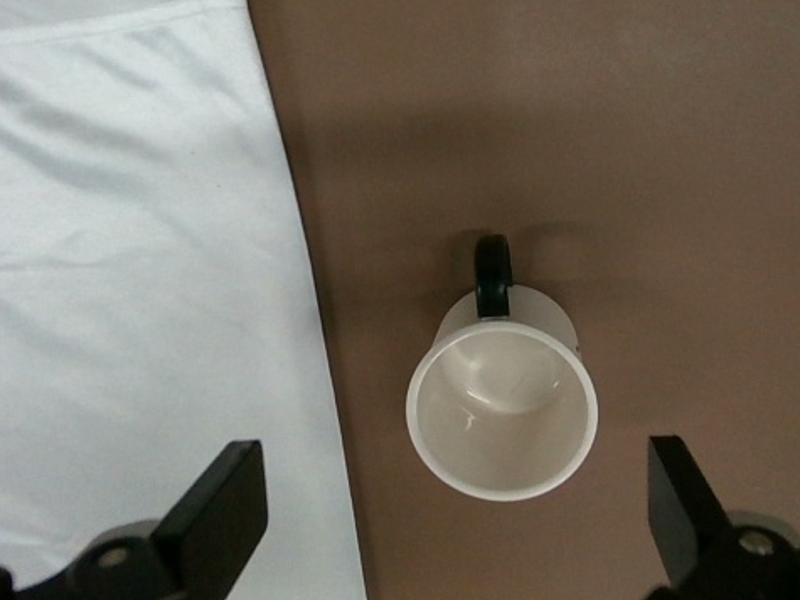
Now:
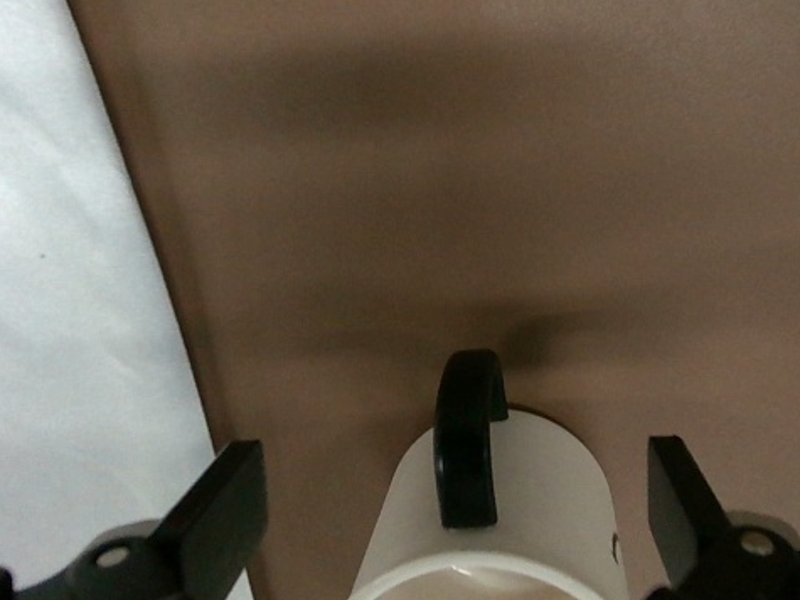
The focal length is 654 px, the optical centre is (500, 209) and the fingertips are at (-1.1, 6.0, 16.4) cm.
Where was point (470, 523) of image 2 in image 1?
[494, 313]
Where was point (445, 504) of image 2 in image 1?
[480, 307]
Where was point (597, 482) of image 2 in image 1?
[570, 321]
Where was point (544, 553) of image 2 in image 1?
[538, 327]
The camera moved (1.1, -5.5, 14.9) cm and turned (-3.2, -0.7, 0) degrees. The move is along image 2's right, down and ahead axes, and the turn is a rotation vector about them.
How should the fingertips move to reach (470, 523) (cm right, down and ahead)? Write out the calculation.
Match in image 1: (494, 313)
Lens distortion: small
With the camera's turn undone = (494, 313) rotated by (3.2, 0.7, 0) degrees = (502, 276)
Shift in y = 276 - 523 = -247 px
Pixels from centre = 276 - 209 = 67 px
Depth = (focal length * move down - pixels from centre * move ahead) / shift = (654 * (-5.5) - 67 * 14.9) / (-247) = (-3597 - 998.3) / (-247) = -4595.3 / (-247) = 18.6 cm
Right of the camera = (x - centre x) * depth / focal length = (470 - 500) * 18.6 / 654 = -0.9 cm
Down from the camera = (y - centre y) * depth / focal length = (523 - 209) * 18.6 / 654 = 8.9 cm
Offset = (right, down, depth) - fingertips = (-0.9, 8.9, 18.6) - (-1.1, 6.0, 16.4) = (0.2, 2.9, 2.2) cm
Would closing now pinch that exact spot? no
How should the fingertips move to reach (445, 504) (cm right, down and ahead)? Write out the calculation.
Match in image 1: (480, 307)
Lens distortion: small
With the camera's turn undone = (480, 307) rotated by (3.2, 0.7, 0) degrees = (488, 270)
Shift in y = 270 - 504 = -234 px
Pixels from centre = 270 - 209 = 61 px
Depth = (focal length * move down - pixels from centre * move ahead) / shift = (654 * (-5.5) - 61 * 14.9) / (-234) = (-3597 - 908.9) / (-234) = -4505.9 / (-234) = 19.3 cm
Right of the camera = (x - centre x) * depth / focal length = (445 - 500) * 19.3 / 654 = -1.6 cm
Down from the camera = (y - centre y) * depth / focal length = (504 - 209) * 19.3 / 654 = 8.7 cm
Offset = (right, down, depth) - fingertips = (-1.6, 8.7, 19.3) - (-1.1, 6.0, 16.4) = (-0.5, 2.7, 2.9) cm
Would closing now pinch that exact spot? no
